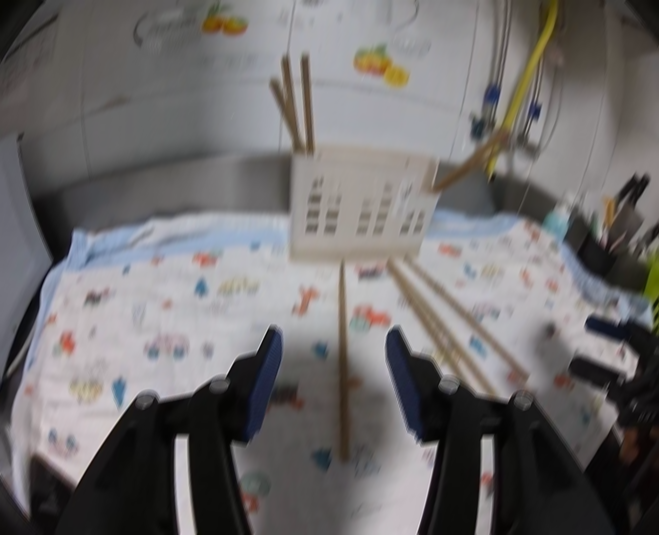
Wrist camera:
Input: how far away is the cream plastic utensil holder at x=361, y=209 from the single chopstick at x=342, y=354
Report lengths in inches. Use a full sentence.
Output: The estimated distance from the cream plastic utensil holder at x=361, y=209 to the single chopstick at x=342, y=354 is 6.5 inches.
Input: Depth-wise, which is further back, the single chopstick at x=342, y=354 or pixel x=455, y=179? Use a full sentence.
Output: Checking the single chopstick at x=342, y=354 against pixel x=455, y=179, the farther from the camera turns out to be pixel x=455, y=179.
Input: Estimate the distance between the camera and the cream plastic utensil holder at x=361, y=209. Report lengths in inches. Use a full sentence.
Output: The scene depth at the cream plastic utensil holder at x=361, y=209 is 11.9 inches.
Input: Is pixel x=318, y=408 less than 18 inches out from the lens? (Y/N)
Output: Y
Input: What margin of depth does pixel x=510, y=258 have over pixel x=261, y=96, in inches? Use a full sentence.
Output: In this image, pixel x=510, y=258 is behind pixel x=261, y=96 by roughly 4.1 inches.
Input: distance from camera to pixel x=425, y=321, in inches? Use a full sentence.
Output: The estimated depth of pixel x=425, y=321 from the camera is 11.1 inches.
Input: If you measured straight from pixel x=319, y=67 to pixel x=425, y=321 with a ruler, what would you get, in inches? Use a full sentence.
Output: Measured point to point, pixel x=319, y=67 and pixel x=425, y=321 are 14.7 inches apart.
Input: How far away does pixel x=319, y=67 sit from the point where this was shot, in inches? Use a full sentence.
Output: The picture puts pixel x=319, y=67 at a depth of 11.8 inches.
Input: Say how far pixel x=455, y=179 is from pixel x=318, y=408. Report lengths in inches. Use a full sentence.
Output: The vector from pixel x=455, y=179 to pixel x=318, y=408 has a length of 11.9 inches.
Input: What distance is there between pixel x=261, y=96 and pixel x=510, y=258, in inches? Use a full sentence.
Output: The vector from pixel x=261, y=96 to pixel x=510, y=258 has a length of 19.9 inches.
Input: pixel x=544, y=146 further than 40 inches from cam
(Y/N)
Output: N
